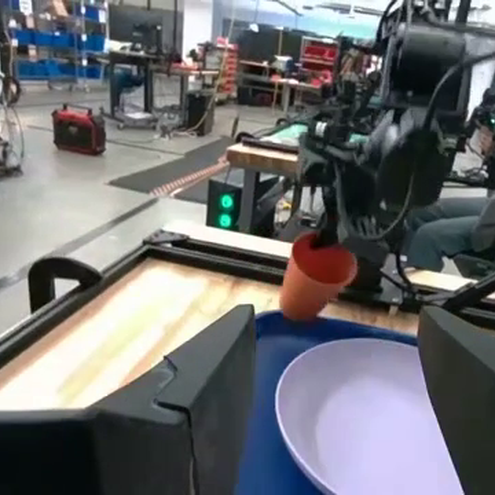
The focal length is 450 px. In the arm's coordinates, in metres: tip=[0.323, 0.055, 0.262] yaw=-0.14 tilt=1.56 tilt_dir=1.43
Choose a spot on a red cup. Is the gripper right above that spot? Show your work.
Red cup: pixel (322, 268)
Going straight down, the gripper lands: below the picture
Error right in the picture: about 0.025 m
Error up in the picture: about 0.382 m
Picture right, in the arm's axes = (cos(yaw), sin(yaw)) = (cos(-0.14), sin(-0.14)) = (0.990, -0.140)
Picture up, in the arm's axes = (-sin(yaw), cos(yaw)) = (0.140, 0.990)
Move = error right * picture right + error up * picture up = 0.025 * (0.990, -0.140) + 0.382 * (0.140, 0.990) = (0.078, 0.375) m
Goal = tip + move = (0.323, 0.055) + (0.078, 0.375) = (0.401, 0.430) m
Distance to move = sqrt(0.078^2 + 0.375^2) = 0.383 m
Lined up (within 0.02 m)? 0.383 >= 0.02, so no
